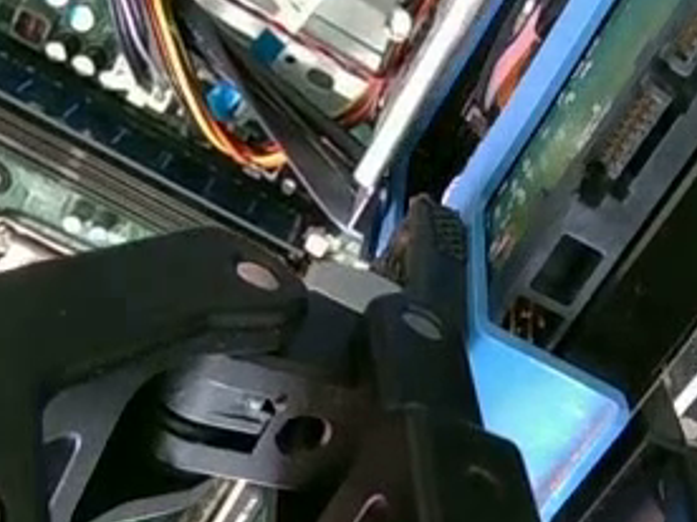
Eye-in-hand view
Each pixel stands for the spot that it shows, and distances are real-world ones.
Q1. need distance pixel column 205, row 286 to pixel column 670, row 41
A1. Approximately 7.3 cm.

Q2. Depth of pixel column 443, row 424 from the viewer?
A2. Approximately 9.4 cm.

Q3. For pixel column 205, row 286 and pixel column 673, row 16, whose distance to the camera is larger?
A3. Pixel column 673, row 16.

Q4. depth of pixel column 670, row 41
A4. Approximately 13.7 cm.

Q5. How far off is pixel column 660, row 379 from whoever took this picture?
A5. Approximately 14.6 cm.

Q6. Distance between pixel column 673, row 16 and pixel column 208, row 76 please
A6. Approximately 18.2 cm.

